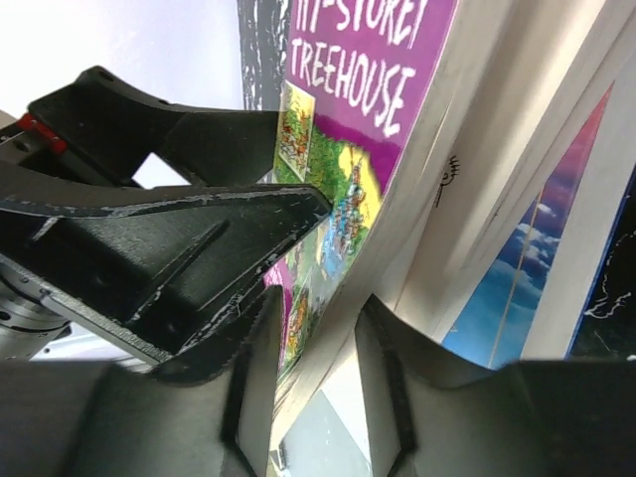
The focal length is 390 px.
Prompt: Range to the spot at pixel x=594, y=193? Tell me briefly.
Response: Around 10 centimeters.

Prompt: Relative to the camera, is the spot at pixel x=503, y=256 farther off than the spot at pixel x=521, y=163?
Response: yes

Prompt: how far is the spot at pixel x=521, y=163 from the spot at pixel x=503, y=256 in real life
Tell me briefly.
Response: Just about 4 centimeters.

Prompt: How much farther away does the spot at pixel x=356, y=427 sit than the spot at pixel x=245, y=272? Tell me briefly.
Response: That's about 26 centimeters.

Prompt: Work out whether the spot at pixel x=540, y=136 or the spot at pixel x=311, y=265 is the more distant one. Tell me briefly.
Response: I'd go with the spot at pixel x=311, y=265.

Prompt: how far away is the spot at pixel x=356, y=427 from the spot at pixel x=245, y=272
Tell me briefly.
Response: About 33 centimeters.

